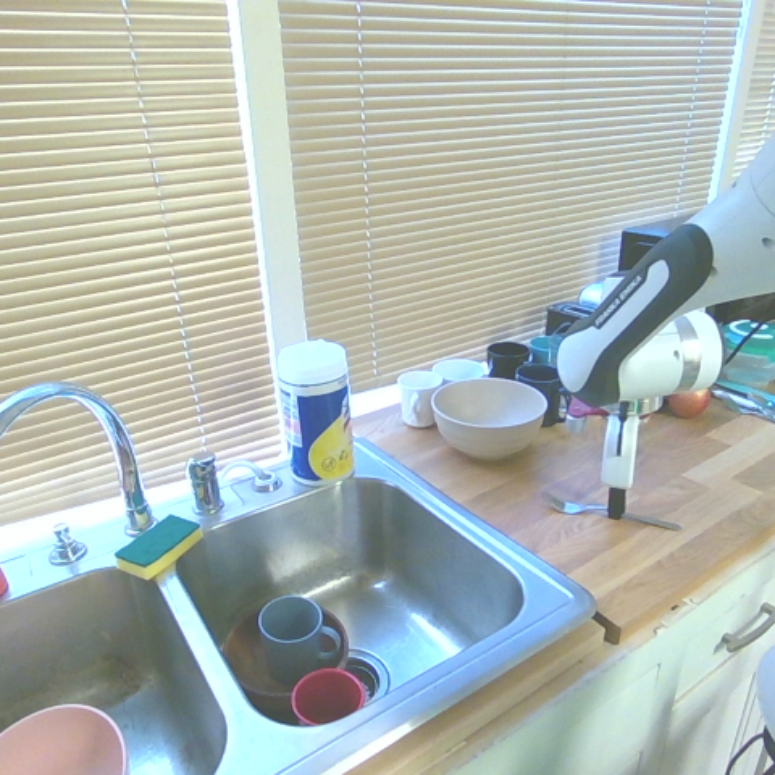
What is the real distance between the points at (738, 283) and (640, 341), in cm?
10.5
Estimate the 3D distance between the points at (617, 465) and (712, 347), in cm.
17.9
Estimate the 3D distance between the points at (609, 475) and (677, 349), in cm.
18.5
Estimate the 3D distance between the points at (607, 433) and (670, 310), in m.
0.244
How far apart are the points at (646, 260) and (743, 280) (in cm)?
8.2
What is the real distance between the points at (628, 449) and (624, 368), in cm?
15.0
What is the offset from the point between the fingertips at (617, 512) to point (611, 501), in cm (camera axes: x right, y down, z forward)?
-1.7, -2.0, -1.9
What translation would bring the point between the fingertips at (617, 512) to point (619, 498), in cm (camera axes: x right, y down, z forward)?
-0.9, -2.5, -2.8
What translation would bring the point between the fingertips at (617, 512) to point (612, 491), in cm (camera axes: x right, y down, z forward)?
-1.9, -3.5, -2.9
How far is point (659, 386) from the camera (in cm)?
68.2
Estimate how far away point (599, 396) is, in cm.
67.6
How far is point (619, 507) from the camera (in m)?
0.881
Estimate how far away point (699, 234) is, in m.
0.530
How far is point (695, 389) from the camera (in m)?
0.698
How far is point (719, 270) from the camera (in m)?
0.521
